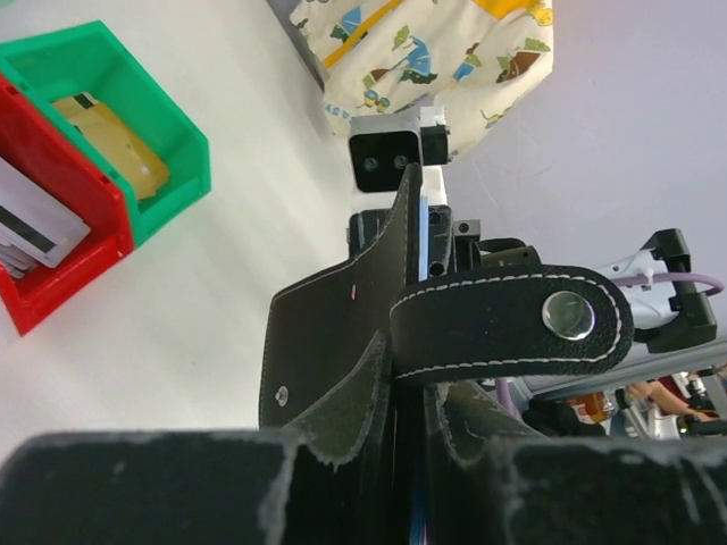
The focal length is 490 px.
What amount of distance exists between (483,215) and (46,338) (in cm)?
68.1

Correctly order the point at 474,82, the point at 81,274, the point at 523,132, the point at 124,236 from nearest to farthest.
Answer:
1. the point at 81,274
2. the point at 124,236
3. the point at 474,82
4. the point at 523,132

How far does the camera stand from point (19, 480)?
1.39 inches

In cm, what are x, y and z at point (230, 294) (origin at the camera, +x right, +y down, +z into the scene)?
(-14.8, 2.5, 57.2)

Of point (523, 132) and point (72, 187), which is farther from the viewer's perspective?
point (523, 132)

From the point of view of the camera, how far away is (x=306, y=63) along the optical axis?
84.8 cm

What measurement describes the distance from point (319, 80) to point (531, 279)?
84.7 centimetres

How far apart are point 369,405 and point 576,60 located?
780 mm

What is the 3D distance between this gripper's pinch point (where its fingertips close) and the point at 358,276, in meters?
0.032

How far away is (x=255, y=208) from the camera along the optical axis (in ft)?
2.116

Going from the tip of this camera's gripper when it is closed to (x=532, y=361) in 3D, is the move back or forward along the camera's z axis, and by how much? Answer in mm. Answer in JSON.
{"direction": "back", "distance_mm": 64}

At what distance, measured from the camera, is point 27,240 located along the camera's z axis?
0.426 meters

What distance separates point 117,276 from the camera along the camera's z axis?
491mm

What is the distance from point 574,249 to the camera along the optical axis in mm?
829

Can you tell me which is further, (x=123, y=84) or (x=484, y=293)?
(x=123, y=84)

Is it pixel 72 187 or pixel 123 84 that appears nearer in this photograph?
pixel 72 187

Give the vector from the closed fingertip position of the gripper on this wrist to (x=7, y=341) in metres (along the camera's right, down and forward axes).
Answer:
(-0.273, 0.031, 0.237)

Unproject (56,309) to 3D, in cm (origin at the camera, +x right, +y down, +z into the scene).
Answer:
(-24.6, 3.0, 42.0)

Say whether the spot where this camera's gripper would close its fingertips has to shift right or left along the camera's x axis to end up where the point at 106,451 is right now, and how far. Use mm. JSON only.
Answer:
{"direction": "left", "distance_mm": 31}

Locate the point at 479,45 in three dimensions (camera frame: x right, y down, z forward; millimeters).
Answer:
(153, -297, 630)

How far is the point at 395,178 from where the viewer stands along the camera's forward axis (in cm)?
30.1

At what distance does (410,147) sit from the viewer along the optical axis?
0.288 metres

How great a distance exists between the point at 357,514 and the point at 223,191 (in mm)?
604

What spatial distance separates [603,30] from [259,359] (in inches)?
25.75

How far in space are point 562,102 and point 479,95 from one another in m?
0.213

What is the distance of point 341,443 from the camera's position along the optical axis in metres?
0.068

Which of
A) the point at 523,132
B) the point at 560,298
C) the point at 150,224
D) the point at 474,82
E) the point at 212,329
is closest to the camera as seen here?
the point at 560,298
